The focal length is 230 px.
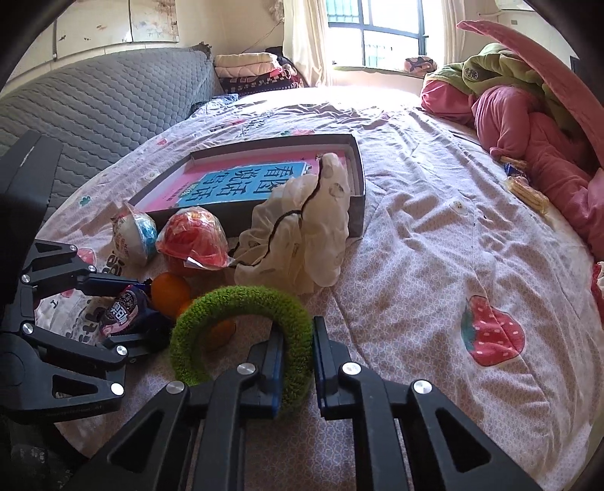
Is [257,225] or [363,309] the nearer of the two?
[363,309]

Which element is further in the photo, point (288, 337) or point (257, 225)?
point (257, 225)

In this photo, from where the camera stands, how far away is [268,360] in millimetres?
82

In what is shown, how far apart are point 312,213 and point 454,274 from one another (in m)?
0.11

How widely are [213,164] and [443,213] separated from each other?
1.210 ft

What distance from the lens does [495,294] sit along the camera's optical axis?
5.32 inches

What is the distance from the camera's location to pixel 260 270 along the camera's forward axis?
5.11 inches

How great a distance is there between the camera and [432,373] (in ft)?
0.34

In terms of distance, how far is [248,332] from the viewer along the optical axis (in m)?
0.14

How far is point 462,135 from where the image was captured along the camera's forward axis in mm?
477

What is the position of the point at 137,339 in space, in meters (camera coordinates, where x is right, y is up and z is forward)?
(-0.103, -0.048, 0.116)

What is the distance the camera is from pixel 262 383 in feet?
0.23

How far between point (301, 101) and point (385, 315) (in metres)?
0.88

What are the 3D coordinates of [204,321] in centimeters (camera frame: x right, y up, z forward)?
(-4.8, -2.9, 10.8)

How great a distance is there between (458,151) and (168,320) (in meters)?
0.48

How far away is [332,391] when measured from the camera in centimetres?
6.9

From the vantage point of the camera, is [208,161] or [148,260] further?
[208,161]

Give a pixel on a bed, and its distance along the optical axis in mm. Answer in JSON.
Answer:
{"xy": [434, 264], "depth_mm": 152}
